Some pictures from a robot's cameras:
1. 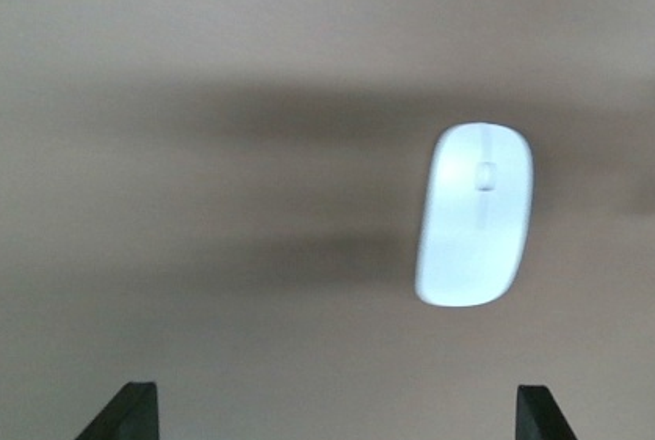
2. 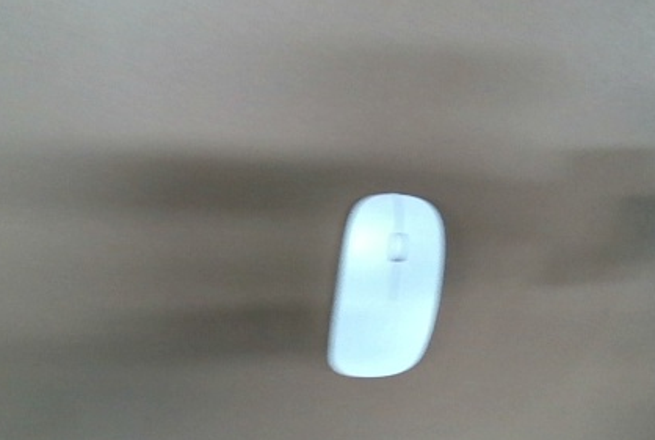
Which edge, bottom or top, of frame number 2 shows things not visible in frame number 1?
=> top
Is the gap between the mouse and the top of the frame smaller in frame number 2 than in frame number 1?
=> no
